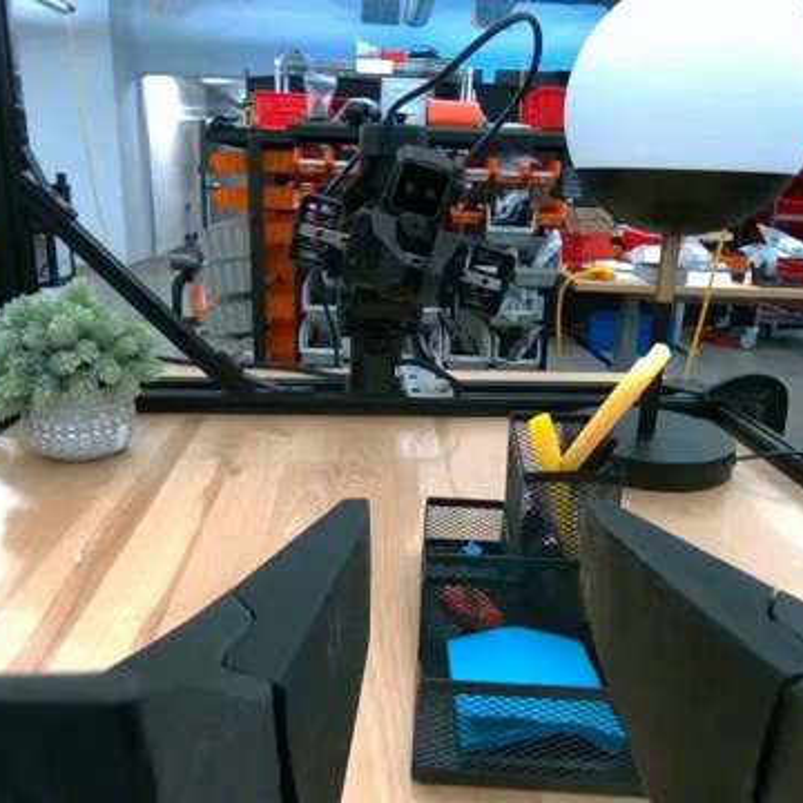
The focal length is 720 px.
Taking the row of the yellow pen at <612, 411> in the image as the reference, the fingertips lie below it.
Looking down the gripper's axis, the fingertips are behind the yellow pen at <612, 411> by 8.6 inches.
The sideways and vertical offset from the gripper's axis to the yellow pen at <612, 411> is 3.4 inches to the right and 2.6 inches down.
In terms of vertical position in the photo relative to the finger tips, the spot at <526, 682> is further down.
